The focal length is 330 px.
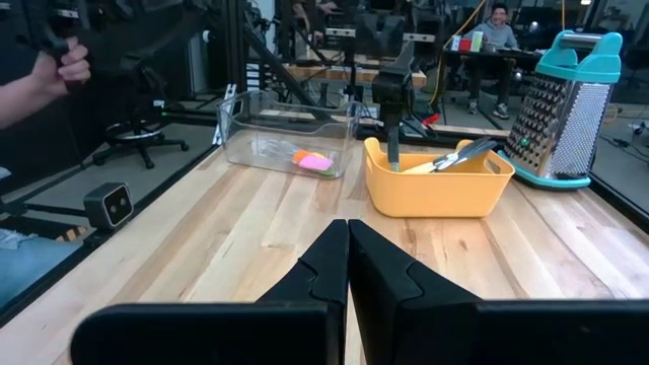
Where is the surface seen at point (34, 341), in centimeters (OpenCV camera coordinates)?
(-24.5, 13.4, 27.8)

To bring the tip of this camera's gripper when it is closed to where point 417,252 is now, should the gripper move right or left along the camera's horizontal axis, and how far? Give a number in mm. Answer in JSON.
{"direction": "right", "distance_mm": 106}

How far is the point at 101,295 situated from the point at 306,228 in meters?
0.236

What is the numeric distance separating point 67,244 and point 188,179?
0.198 m

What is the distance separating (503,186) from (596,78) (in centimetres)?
24.8

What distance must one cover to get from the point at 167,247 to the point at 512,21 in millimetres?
3712

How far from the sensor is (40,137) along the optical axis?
2.311 metres

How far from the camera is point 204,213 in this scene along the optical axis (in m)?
0.464

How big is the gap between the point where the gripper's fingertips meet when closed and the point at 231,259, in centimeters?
30.5

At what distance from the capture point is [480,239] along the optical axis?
0.439m

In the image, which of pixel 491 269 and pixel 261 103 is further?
pixel 261 103

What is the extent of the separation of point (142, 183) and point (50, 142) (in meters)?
0.728

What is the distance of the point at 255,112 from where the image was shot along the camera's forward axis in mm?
717

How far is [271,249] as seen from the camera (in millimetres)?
401

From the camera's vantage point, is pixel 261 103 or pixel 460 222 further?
pixel 261 103

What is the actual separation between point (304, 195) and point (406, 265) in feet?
1.494

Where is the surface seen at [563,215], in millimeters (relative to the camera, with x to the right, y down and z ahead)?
(367, 48, 500)

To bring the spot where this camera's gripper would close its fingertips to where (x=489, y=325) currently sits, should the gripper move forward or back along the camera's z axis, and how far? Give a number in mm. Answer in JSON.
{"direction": "back", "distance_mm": 73}

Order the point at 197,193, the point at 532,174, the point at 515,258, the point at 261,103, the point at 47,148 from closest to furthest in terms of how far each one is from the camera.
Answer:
the point at 515,258 → the point at 197,193 → the point at 532,174 → the point at 261,103 → the point at 47,148

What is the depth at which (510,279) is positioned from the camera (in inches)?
14.69

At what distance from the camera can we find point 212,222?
0.445m

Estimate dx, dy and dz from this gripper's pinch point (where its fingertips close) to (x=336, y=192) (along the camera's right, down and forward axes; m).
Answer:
(0.010, -0.005, 0.429)

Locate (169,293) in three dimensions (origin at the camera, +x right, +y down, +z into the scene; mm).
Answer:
(-155, 111, 332)

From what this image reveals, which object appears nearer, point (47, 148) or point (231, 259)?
point (231, 259)

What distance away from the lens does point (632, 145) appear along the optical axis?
11.051ft

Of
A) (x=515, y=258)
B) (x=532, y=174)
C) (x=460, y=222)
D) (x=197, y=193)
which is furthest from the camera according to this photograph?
(x=532, y=174)

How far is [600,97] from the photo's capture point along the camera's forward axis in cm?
51.5
